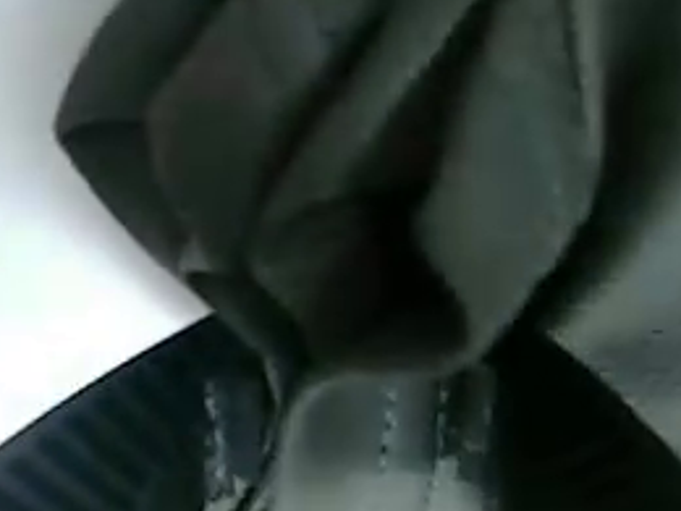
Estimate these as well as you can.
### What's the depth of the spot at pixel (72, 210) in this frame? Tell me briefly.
Maybe 12.4 cm.

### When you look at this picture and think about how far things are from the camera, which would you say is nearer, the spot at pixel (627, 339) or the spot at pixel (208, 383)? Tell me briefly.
The spot at pixel (208, 383), I think.

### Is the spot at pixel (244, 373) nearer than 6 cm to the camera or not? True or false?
false

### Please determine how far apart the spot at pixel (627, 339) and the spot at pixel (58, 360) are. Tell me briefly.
roughly 6.9 cm

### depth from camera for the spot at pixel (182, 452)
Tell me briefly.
Around 11.1 cm.

